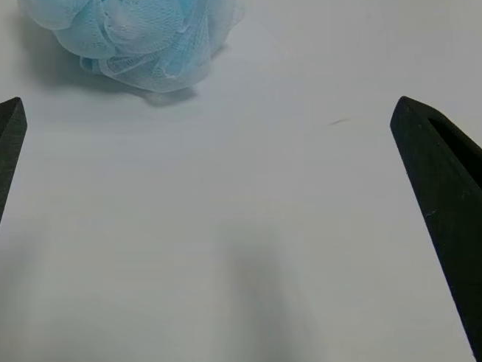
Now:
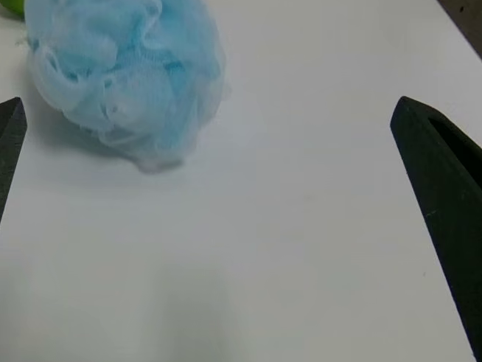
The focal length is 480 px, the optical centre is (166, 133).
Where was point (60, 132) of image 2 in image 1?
[60, 68]
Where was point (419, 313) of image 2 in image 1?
out of view
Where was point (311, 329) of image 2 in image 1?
[357, 259]
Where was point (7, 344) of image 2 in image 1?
[2, 289]
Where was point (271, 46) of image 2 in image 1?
out of view
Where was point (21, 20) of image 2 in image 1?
out of view
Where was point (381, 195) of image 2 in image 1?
hidden
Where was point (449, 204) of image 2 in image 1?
on the gripper
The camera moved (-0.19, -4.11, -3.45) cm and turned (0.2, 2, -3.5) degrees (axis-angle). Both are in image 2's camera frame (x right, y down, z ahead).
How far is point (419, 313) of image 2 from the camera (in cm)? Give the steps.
Same point in image 1: out of view, so can't triangulate
Depth ~ 26.2 cm
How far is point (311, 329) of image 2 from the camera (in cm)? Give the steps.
Same point in image 1: (357, 259)
Lens distortion: small
Corrected for the turn = (357, 259) rotated by (-0.2, -2, 3.5) degrees = (330, 270)
Parallax in y = 270 - 329 = -59 px
Pixels from centre = 270 - 133 = 137 px
Depth = (focal length * move down - pixels from centre * move ahead) / parallax = (480 * (-4.11) - 137 * (-3.45)) / (-59) = (-1972.8 - (-472.65)) / (-59) = -1500.15 / (-59) = 25.4 cm
